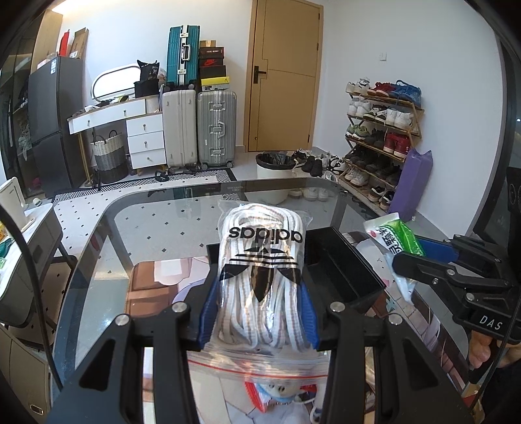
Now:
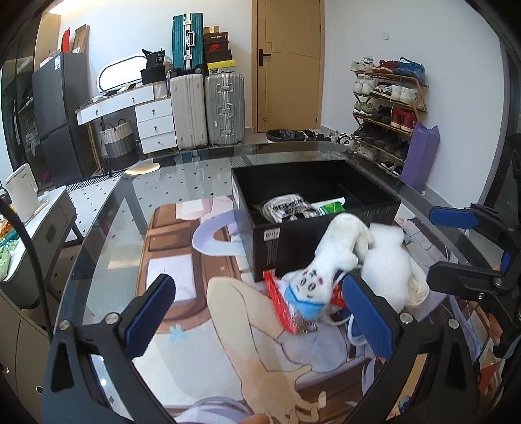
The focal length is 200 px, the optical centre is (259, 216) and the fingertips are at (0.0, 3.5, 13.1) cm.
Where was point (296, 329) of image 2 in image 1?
[266, 408]
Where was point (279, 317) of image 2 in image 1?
[251, 398]
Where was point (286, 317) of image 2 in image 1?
[258, 400]
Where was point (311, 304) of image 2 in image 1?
[282, 398]
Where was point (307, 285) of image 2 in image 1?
[276, 386]
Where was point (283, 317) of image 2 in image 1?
[255, 399]
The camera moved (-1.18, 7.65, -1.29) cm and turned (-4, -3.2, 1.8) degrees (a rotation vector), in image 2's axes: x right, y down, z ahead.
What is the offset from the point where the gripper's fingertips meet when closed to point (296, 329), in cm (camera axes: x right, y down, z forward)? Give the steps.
Same point in image 1: (266, 408)
Lens distortion: too large to triangulate
Estimated depth ≈ 14.2 cm
Right of the camera ≈ 2.9 cm
Down from the camera ≈ 9.1 cm
From the fingertips = (right, down, depth) − fingertips = (2.9, 9.1, 14.2) − (0.0, 3.5, 13.1) = (2.9, 5.6, 1.1) cm
Would closing now pinch that exact spot? no
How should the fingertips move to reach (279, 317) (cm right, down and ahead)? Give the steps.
Same point in image 1: (251, 398)
Lens distortion: too large to triangulate
Estimated depth ≈ 15.7 cm
Right of the camera ≈ 1.7 cm
Down from the camera ≈ 8.7 cm
From the fingertips = (right, down, depth) − fingertips = (1.7, 8.7, 15.7) − (0.0, 3.5, 13.1) = (1.7, 5.2, 2.6) cm
Would closing now pinch that exact spot? no
